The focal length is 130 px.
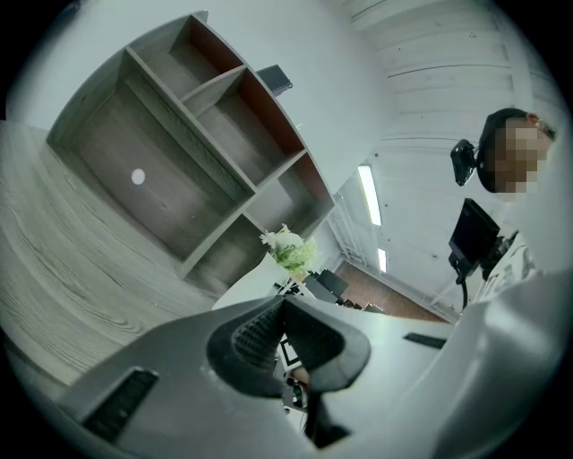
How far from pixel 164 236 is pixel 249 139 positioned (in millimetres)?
443

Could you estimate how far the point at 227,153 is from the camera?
0.393 meters

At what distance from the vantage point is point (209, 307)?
326 millimetres

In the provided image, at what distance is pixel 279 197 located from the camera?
540 mm

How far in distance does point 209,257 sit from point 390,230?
10.716 ft

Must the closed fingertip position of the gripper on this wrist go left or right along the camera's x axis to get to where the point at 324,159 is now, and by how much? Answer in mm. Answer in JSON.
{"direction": "right", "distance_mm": 181}

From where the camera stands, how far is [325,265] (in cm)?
477.1

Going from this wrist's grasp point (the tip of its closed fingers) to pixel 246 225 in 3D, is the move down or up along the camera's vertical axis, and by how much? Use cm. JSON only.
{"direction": "up", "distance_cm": 6.8}

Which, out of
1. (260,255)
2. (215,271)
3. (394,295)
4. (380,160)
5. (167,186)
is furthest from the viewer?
(394,295)

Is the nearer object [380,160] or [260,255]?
[260,255]

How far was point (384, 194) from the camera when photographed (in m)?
1.996

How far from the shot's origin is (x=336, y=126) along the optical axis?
57.3 centimetres

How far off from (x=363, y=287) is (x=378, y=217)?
10.865ft

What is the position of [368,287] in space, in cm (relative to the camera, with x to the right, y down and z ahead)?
(285.6, 199.7, 400.9)

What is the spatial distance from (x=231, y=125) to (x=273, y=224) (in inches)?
15.90

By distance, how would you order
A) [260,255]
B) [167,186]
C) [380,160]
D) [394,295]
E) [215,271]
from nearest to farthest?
[167,186], [215,271], [260,255], [380,160], [394,295]

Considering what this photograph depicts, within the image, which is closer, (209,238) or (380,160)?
(209,238)

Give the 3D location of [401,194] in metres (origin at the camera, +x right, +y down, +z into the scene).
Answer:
(1.850, -0.547, 1.727)

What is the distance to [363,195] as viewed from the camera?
7.823ft

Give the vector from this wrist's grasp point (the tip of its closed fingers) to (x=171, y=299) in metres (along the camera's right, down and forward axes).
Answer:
(-0.272, 0.111, 0.127)

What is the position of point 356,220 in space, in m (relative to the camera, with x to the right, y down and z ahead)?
(1.766, -0.228, 3.105)

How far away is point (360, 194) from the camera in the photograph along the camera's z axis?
2.435m

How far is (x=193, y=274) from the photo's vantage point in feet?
1.285

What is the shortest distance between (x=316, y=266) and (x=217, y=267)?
4.449 m

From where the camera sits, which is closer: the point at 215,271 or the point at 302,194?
the point at 215,271

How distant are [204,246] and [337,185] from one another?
673 millimetres

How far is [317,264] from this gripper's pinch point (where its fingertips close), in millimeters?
4734
